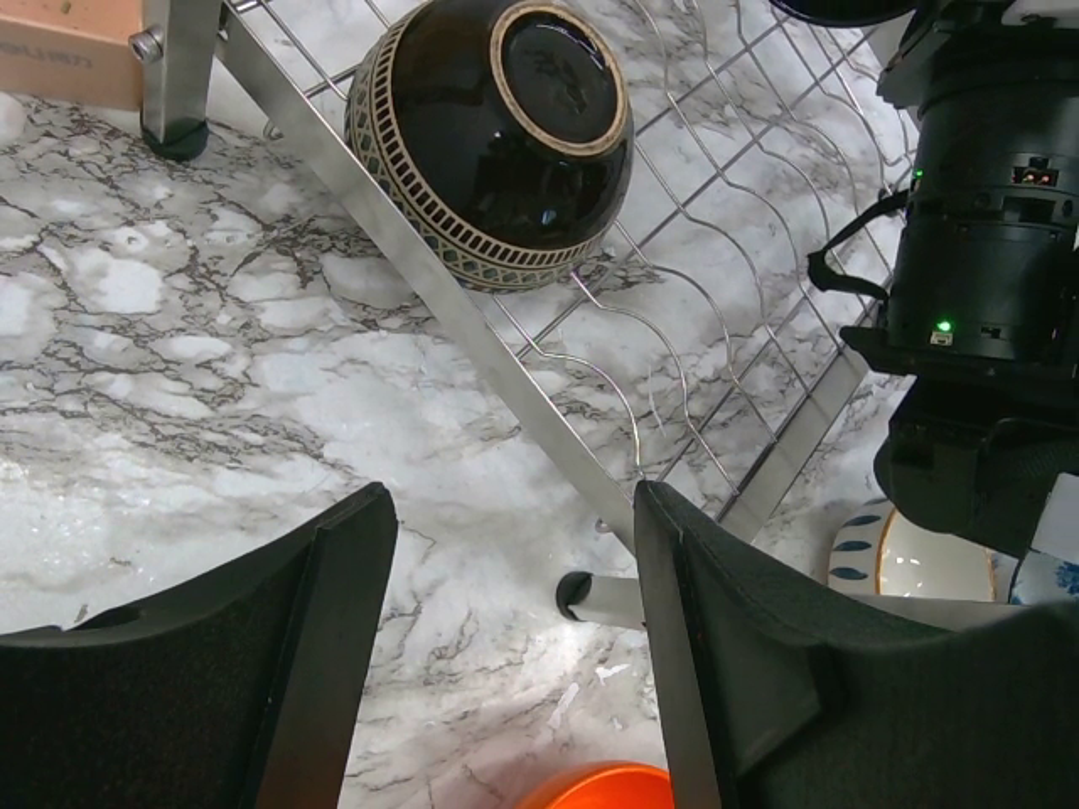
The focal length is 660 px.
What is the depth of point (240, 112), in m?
0.271
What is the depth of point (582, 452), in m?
0.251
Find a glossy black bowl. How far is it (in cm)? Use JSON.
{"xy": [489, 118], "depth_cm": 20.5}
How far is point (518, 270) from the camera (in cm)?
24.2
